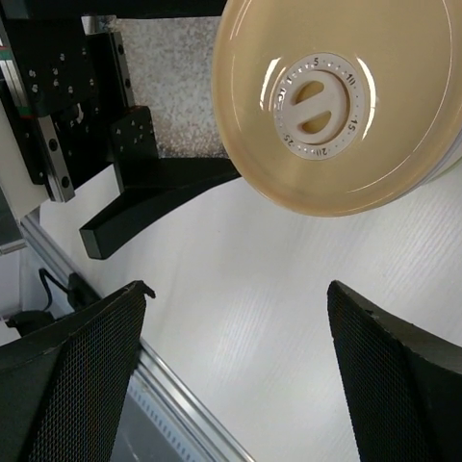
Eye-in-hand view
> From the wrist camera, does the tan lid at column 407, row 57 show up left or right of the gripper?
I'd say right.
